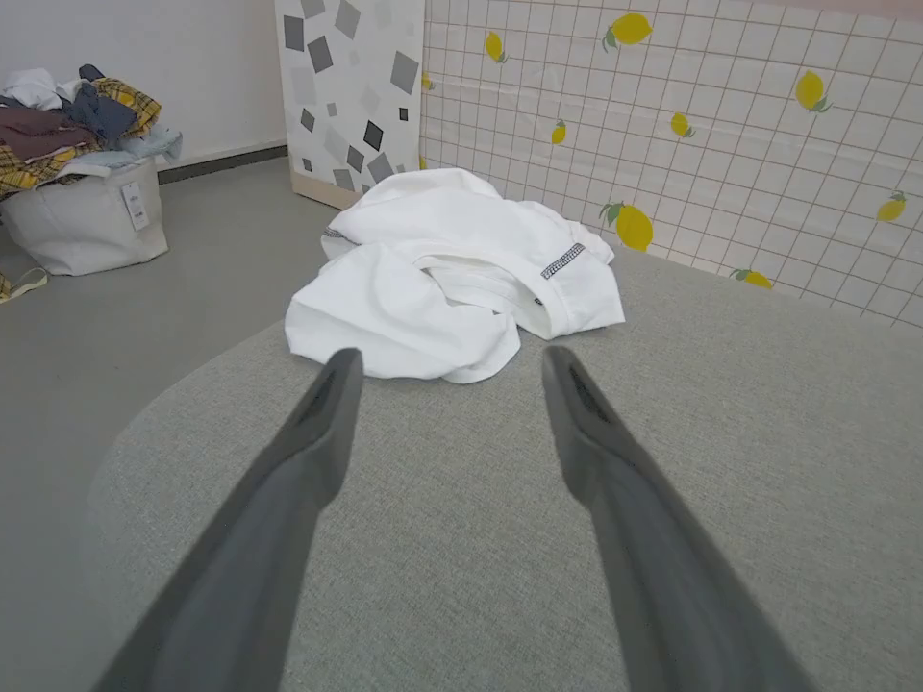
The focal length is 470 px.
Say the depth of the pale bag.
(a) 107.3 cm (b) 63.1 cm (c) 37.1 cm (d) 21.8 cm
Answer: (a)
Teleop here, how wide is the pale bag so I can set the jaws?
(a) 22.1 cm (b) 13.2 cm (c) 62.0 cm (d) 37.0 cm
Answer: (a)
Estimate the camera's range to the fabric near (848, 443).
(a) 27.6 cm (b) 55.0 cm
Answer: (a)
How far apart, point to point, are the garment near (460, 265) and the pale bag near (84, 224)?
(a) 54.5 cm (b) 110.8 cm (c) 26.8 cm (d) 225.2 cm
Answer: (b)
